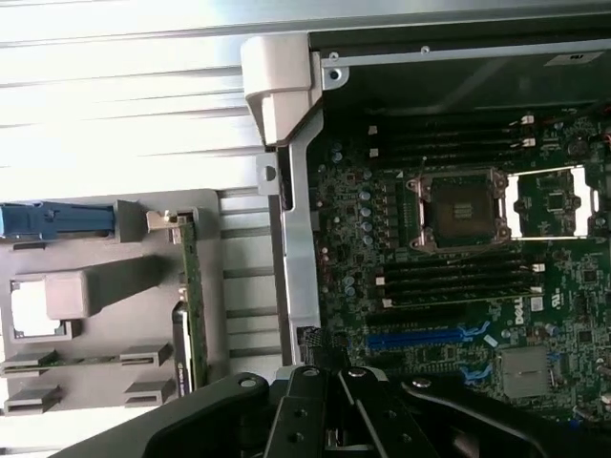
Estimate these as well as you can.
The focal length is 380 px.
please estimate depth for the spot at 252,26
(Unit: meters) The camera is 0.362 m from the spot at 252,26.
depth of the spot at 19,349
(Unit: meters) Its depth is about 0.360 m.
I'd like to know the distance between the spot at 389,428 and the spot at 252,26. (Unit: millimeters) Around 380 mm, point to point.
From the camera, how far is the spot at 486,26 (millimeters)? The spot at 486,26 sits about 200 mm away.
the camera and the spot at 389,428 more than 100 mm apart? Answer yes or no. No.
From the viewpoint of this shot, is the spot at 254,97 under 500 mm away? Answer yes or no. Yes.
